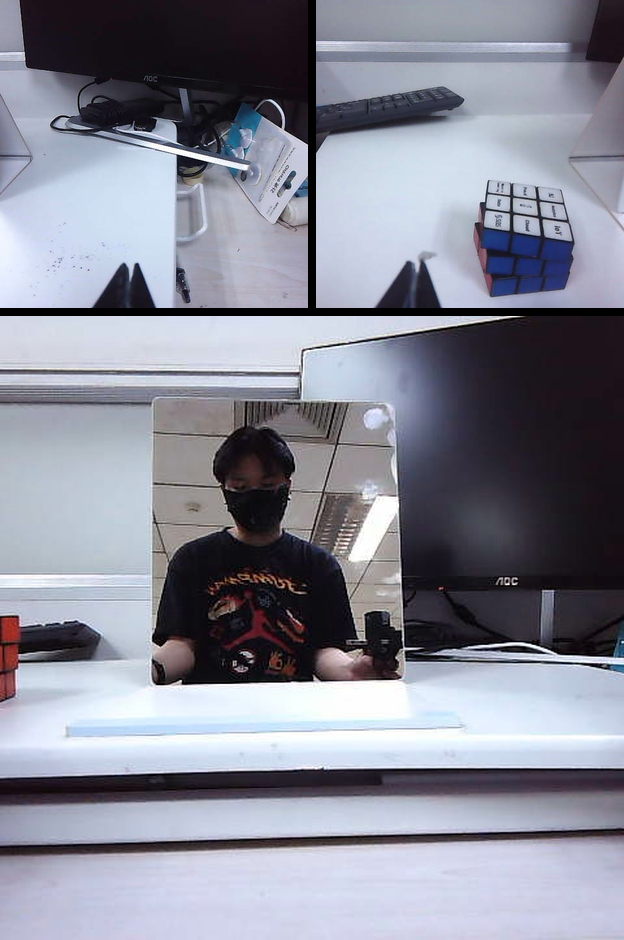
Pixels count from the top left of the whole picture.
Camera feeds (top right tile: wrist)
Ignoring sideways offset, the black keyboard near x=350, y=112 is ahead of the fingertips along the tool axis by 14.0 inches.
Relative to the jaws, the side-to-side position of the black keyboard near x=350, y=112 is 5.5 inches left.
